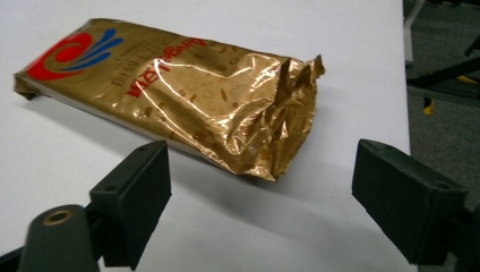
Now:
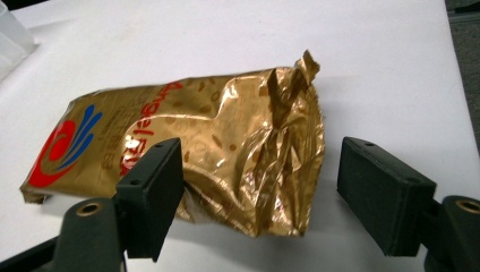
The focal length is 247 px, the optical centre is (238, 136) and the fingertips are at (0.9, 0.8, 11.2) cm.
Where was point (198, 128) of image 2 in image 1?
[211, 80]
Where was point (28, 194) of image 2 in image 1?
[21, 84]
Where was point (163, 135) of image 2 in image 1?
[178, 74]
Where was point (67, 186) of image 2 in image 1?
[67, 88]
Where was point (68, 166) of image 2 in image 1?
[75, 70]
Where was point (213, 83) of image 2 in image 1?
[234, 51]
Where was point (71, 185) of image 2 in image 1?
[72, 88]
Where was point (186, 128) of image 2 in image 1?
[200, 76]
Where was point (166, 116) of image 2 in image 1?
[186, 62]
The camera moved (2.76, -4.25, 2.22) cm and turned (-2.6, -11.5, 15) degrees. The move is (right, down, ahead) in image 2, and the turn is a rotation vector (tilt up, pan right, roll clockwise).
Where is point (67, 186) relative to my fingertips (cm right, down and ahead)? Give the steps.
Same point in image 1: (67, 88)
Lens distortion: small
Without the rotation = (67, 88) rotated by (2.6, 11.5, -15) degrees = (124, 118)
Shift in y = 118 - 186 = -68 px
Pixels from centre = 118 - 136 = -18 px
Depth = (focal length · move down - pixels from centre · move ahead) / shift = (247 · (-4.25) - (-18) · 2.22) / (-68) = (-1049.75 - (-39.96)) / (-68) = -1009.79 / (-68) = 14.8 cm
Right of the camera ≈ -10.4 cm
Down from the camera ≈ 3.0 cm
From the fingertips = (right, down, depth) - fingertips = (-10.4, 3.0, 14.8) - (0.9, 0.8, 11.2) = (-11.3, 2.2, 3.6) cm
If I closed now, would that point be between the fingertips? no
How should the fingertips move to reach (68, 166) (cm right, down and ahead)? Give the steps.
Same point in image 1: (75, 70)
Lens distortion: small
Without the rotation = (75, 70) rotated by (2.6, 11.5, -15) degrees = (126, 100)
Shift in y = 100 - 166 = -66 px
Pixels from centre = 100 - 136 = -36 px
Depth = (focal length · move down - pixels from centre · move ahead) / shift = (247 · (-4.25) - (-36) · 2.22) / (-66) = (-1049.75 - (-79.92)) / (-66) = -969.83 / (-66) = 14.7 cm
Right of the camera ≈ -10.3 cm
Down from the camera ≈ 1.8 cm
From the fingertips = (right, down, depth) - fingertips = (-10.3, 1.8, 14.7) - (0.9, 0.8, 11.2) = (-11.2, 1.0, 3.5) cm
If I closed now, would that point be between the fingertips? no
